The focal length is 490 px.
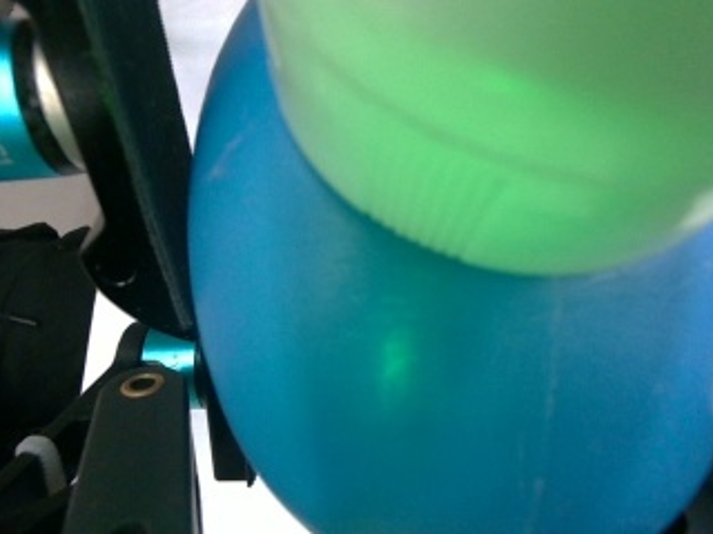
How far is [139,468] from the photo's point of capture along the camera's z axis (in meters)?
0.06

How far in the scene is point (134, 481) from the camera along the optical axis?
6.1 centimetres

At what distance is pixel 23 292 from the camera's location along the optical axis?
35.0 cm

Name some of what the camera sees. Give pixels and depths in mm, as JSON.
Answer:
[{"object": "bottle", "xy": [466, 390], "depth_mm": 57}]

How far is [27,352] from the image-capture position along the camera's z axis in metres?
0.33

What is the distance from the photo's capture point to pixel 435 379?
58 mm

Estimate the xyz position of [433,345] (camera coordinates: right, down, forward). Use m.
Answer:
(0.009, 0.009, 0.058)

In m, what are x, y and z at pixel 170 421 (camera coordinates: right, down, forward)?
(-0.028, 0.023, 0.071)

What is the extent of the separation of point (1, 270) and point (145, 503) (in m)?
0.39

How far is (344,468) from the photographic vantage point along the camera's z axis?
0.06m

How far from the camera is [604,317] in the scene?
0.183ft

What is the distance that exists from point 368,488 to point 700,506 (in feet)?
0.14

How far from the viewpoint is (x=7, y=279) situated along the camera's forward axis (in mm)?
354
